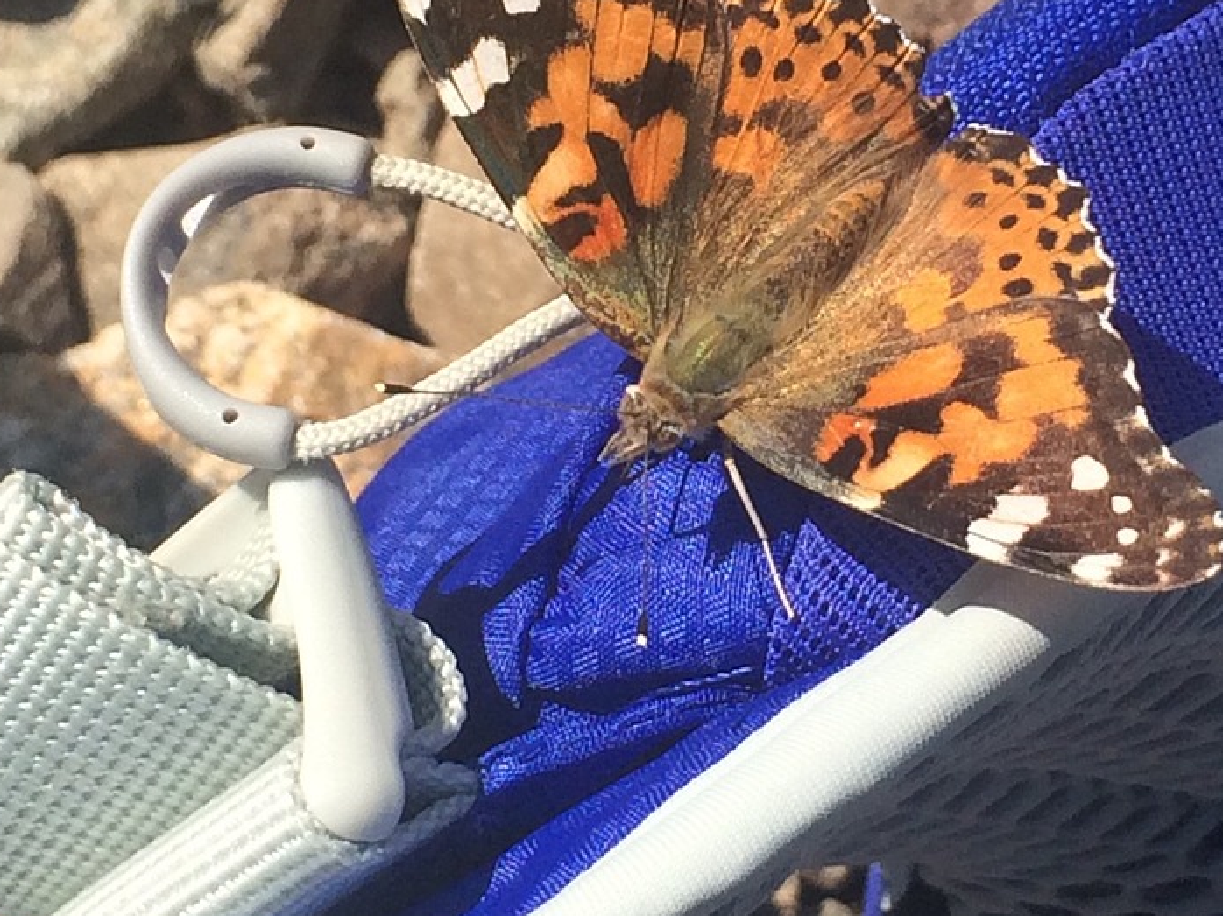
the depth at the butterfly located at (x=801, y=244) (centimeters)? 17.3
The white plastic clip located at (x=296, y=493), length end to end (centimeters)? 3.2
